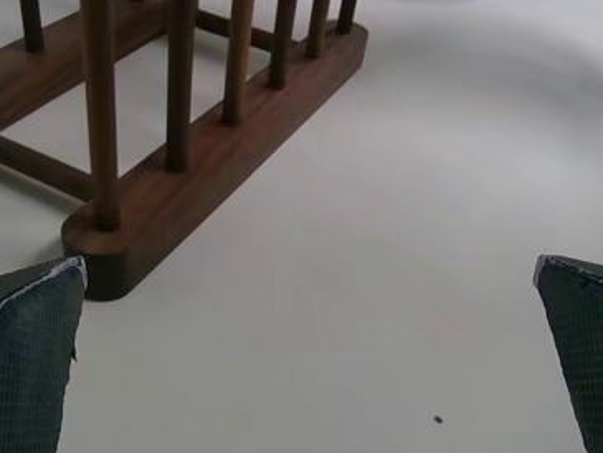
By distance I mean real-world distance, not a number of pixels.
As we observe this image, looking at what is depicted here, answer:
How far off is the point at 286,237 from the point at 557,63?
236mm

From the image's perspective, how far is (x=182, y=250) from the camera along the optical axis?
21.9cm

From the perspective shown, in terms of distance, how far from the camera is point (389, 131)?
29.9cm

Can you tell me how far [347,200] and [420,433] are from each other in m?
0.103

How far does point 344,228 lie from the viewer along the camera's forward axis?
24.0 cm

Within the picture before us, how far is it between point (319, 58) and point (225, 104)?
0.077 meters

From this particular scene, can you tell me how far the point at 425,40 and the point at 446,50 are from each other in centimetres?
1.4

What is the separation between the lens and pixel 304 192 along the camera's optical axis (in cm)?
25.4

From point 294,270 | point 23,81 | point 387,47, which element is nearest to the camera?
point 294,270

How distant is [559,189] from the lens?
28.1 centimetres

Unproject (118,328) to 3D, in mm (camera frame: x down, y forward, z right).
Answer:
(30, 188, -54)

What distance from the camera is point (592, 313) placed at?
3.60 inches

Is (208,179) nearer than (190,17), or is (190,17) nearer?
(190,17)

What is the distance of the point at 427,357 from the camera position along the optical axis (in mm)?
196

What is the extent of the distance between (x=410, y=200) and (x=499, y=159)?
5.9 cm

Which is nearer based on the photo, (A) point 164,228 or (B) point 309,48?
(A) point 164,228

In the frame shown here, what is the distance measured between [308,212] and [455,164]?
0.077 meters

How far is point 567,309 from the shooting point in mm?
99

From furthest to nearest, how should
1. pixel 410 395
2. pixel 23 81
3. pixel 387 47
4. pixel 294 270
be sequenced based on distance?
1. pixel 387 47
2. pixel 23 81
3. pixel 294 270
4. pixel 410 395

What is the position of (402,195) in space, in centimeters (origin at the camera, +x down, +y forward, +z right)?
(-1.2, 26.1, 3.9)

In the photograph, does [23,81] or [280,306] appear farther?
[23,81]

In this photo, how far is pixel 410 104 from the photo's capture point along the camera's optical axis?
12.57 inches

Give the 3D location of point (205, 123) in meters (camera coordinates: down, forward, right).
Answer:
(-0.040, 0.249, -0.037)
